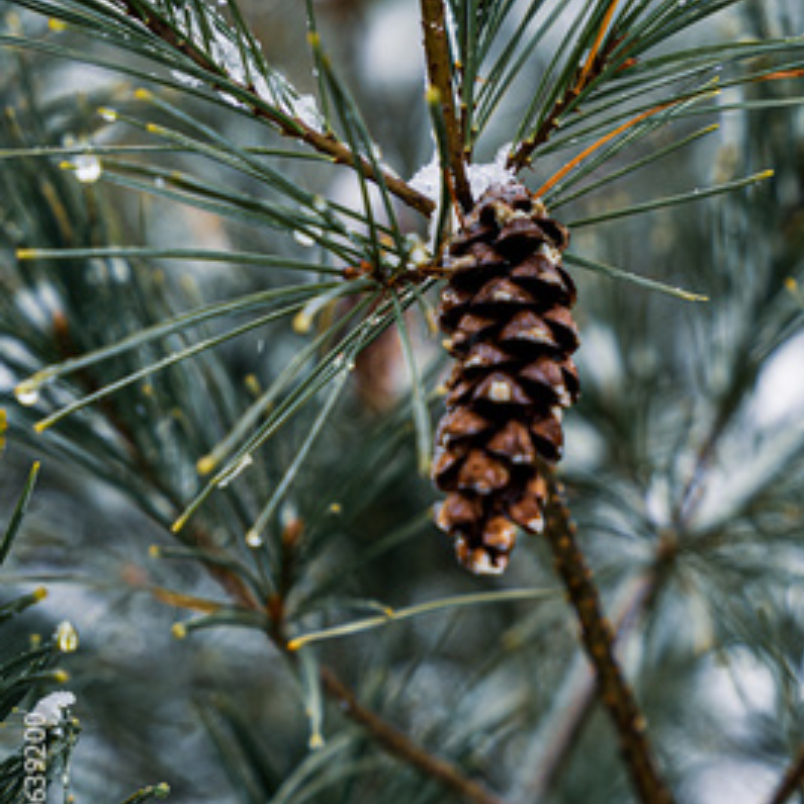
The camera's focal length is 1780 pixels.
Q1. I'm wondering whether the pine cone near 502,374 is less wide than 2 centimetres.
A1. Nope.

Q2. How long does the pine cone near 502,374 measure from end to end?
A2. 9.7 centimetres.

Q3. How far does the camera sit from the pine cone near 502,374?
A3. 44.5 centimetres.

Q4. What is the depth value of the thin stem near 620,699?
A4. 52.7 centimetres.

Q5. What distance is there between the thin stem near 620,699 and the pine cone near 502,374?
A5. 13.4 centimetres.

